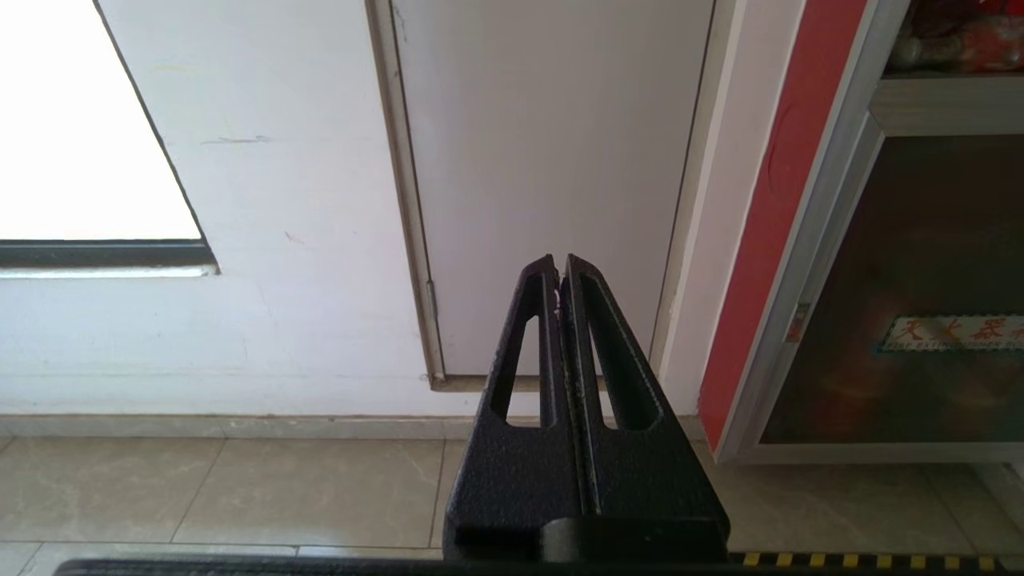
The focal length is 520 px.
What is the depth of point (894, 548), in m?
1.157
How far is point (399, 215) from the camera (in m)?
1.034
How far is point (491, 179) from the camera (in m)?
1.012
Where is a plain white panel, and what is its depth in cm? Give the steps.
Position in the image: (553, 161)
Edges: (418, 187), (680, 187)
Span in pixels = 680 − 418 = 262 px
Real span ≈ 51.2 cm
Depth = focal length × real span / span in pixels = 520 × 51.2 / 262 = 101.6 cm
